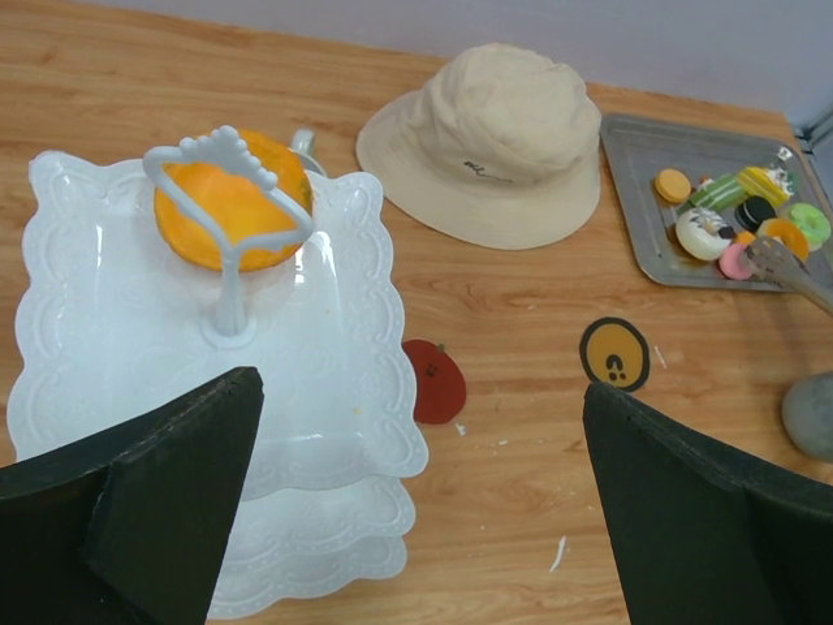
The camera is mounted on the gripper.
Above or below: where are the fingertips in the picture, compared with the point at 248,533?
In the picture, the fingertips are above the point at 248,533.
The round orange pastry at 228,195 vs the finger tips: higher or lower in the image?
The round orange pastry at 228,195 is higher in the image.
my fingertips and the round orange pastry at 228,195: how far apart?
Estimated at 123 millimeters.
